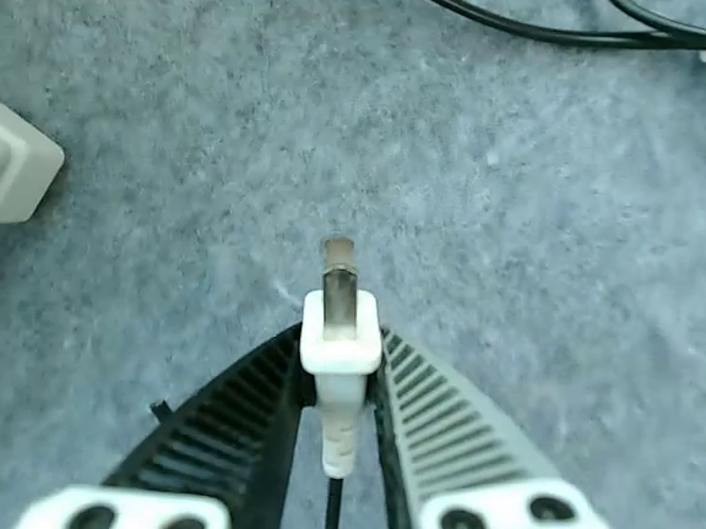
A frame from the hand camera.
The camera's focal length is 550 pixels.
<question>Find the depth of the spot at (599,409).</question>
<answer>18.2 centimetres</answer>
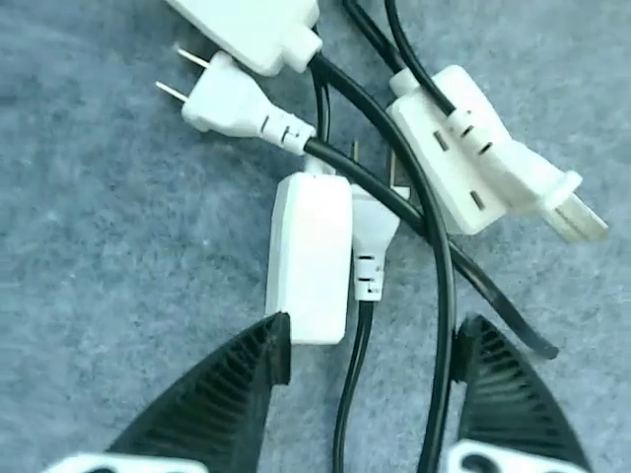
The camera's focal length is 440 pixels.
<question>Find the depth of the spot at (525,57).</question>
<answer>15.8 centimetres</answer>
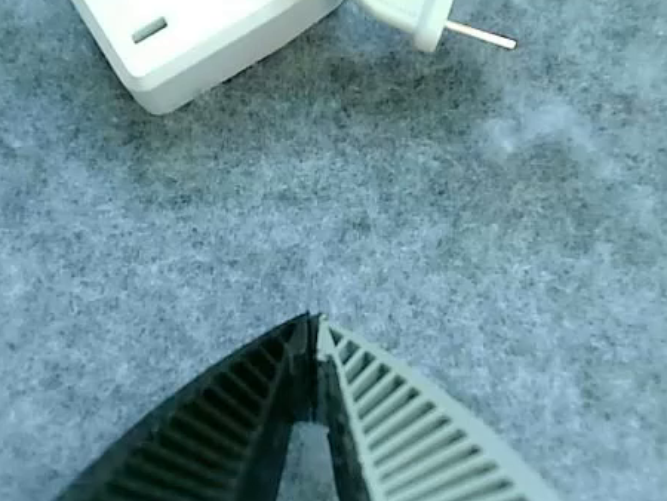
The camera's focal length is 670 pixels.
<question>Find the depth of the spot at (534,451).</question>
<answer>12.8 centimetres</answer>
